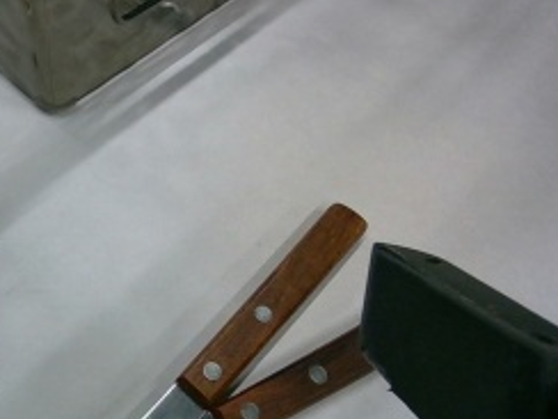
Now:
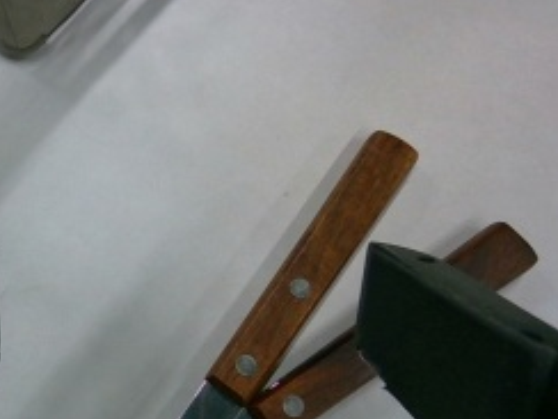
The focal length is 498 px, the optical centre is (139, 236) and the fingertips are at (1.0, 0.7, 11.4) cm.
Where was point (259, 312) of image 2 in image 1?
[227, 330]
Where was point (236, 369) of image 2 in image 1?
[203, 374]
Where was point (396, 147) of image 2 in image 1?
[350, 217]
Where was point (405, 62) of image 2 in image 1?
[361, 158]
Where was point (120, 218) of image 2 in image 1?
[117, 245]
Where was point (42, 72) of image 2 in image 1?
[69, 125]
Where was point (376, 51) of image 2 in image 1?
[338, 147]
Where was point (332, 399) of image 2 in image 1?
[286, 410]
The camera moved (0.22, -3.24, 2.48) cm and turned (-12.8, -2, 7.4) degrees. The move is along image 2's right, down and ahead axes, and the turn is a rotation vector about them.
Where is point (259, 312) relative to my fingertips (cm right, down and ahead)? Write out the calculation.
Match in image 1: (227, 330)
Lens distortion: small
With the camera's turn undone = (227, 330) rotated by (12.8, 2, -7.4) degrees = (248, 205)
Parallax in y = 205 - 312 = -107 px
Pixels from centre = 205 - 236 = -31 px
Depth = (focal length * move down - pixels from centre * move ahead) / parallax = (498 * (-3.24) - (-31) * 2.48) / (-107) = (-1613.52 - (-76.88)) / (-107) = -1536.64 / (-107) = 14.4 cm
Right of the camera = (x - centre x) * depth / focal length = (259 - 139) * 14.4 / 498 = 3.5 cm
Down from the camera = (y - centre y) * depth / focal length = (312 - 236) * 14.4 / 498 = 2.2 cm
Offset = (right, down, depth) - fingertips = (3.5, 2.2, 14.4) - (1.0, 0.7, 11.4) = (2.5, 1.5, 3.0) cm
If I closed now, would that point be between the fingertips? no
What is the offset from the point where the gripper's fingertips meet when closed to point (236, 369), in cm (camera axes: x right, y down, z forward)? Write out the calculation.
Match in image 1: (203, 374)
Lens distortion: small
With the camera's turn undone = (203, 374) rotated by (12.8, 2, -7.4) degrees = (228, 250)
Parallax in y = 250 - 369 = -119 px
Pixels from centre = 250 - 236 = 14 px
Depth = (focal length * move down - pixels from centre * move ahead) / parallax = (498 * (-3.24) - 14 * 2.48) / (-119) = (-1613.52 - 34.72) / (-119) = -1648.24 / (-119) = 13.9 cm
Right of the camera = (x - centre x) * depth / focal length = (236 - 139) * 13.9 / 498 = 2.7 cm
Down from the camera = (y - centre y) * depth / focal length = (369 - 236) * 13.9 / 498 = 3.7 cm
Offset = (right, down, depth) - fingertips = (2.7, 3.7, 13.9) - (1.0, 0.7, 11.4) = (1.7, 3.0, 2.5) cm
If I closed now, would that point be between the fingertips? no
